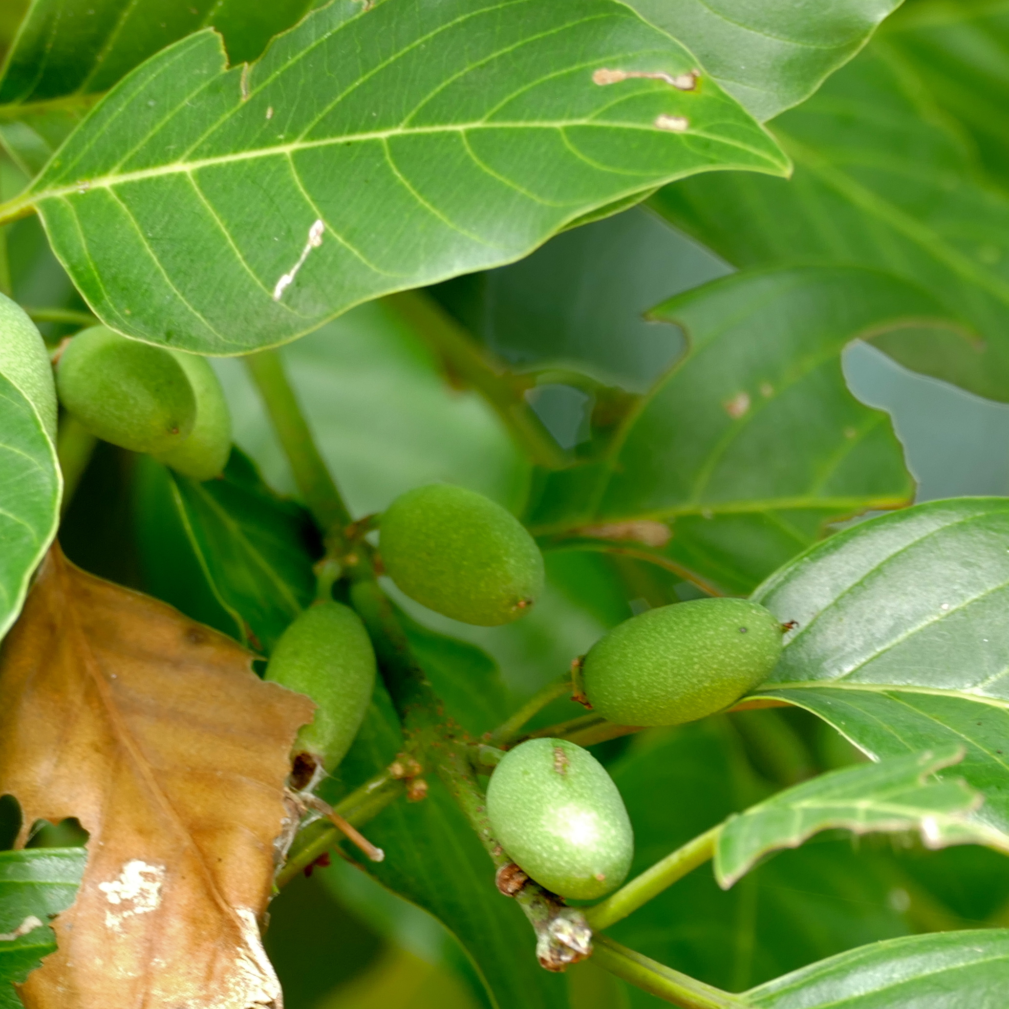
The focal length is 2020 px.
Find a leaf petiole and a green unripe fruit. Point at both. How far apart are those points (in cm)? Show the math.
Leaf petiole: pixel (654, 881), depth ≈ 29.5 cm
Green unripe fruit: pixel (681, 661), depth ≈ 31.5 cm
Difference in the image plane ≈ 3.2 cm
Depth difference = 31.5 - 29.5 = 2.0 cm
Straight-line distance = √(difference in the image plane² + depth difference²) = √(3.2² + 2.0²) = 3.8 cm
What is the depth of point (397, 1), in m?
0.307
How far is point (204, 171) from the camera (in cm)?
31.5
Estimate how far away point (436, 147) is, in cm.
30.2
